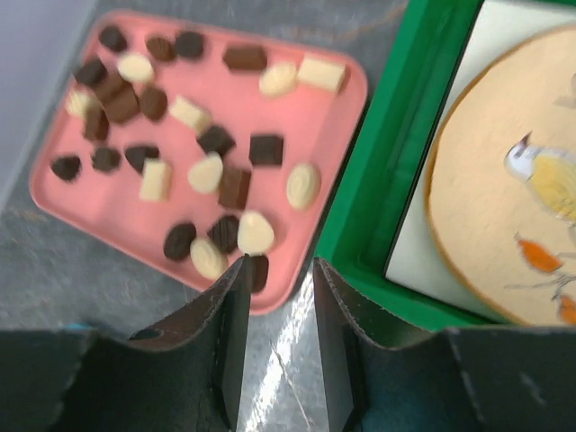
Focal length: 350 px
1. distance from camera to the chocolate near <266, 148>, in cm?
28.8 centimeters
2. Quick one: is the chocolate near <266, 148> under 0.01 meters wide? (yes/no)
no
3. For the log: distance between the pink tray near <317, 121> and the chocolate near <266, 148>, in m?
0.049 meters
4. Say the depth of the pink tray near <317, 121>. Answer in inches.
11.6 inches
